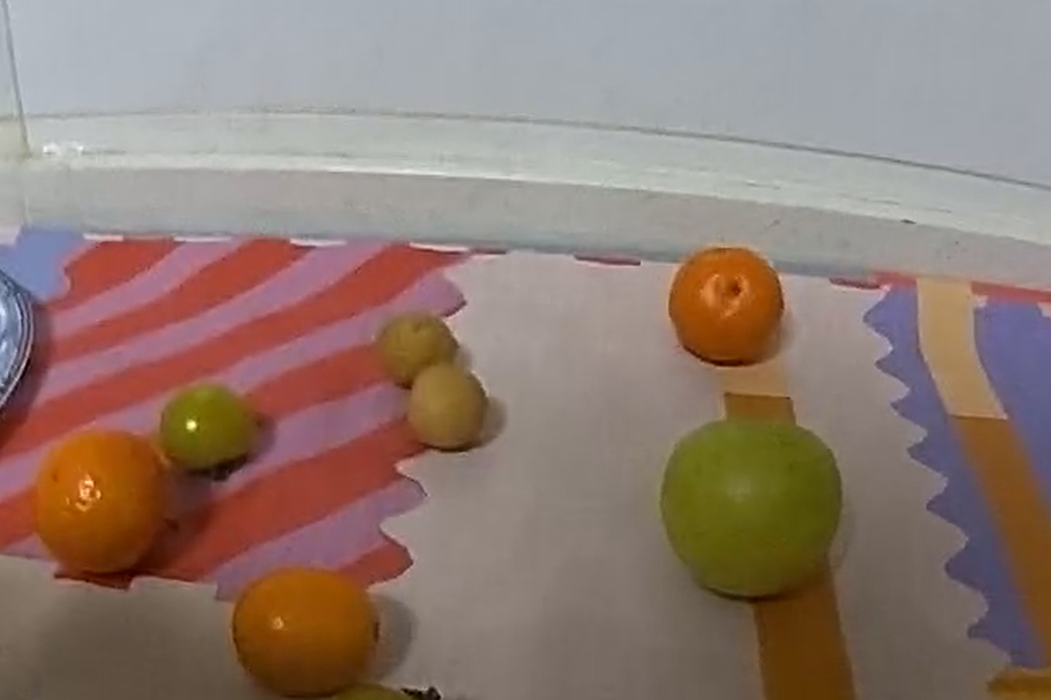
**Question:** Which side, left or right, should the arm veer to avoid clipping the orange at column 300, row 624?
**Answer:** right

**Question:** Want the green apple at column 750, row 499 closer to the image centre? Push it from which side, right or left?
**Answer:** right

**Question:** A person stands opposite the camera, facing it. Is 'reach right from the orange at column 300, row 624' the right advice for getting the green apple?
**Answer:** no

